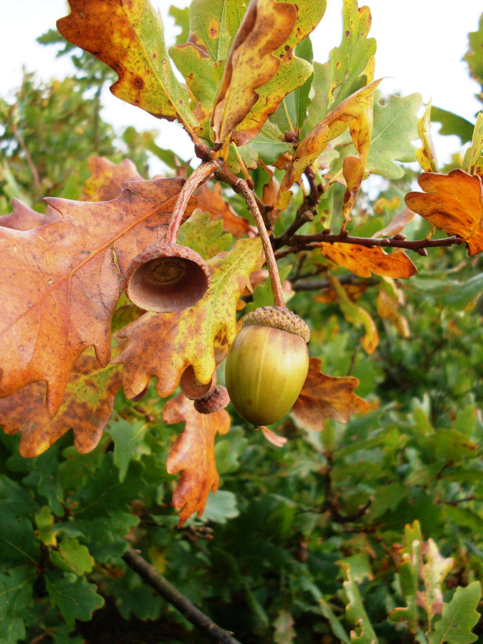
[request] What distance is pixel (157, 42) from the camera at?
[reply] 17.6 cm
[request] distance from camera to the acorn cap located at (166, 278)?
[reply] 16.2 cm
[request] Where along the depth axis is the acorn located at (267, 364), counting from the camera?
[reply] 17.2 cm
[request] How far is pixel (145, 87) from me, looking through this camera?
[reply] 18.0 cm
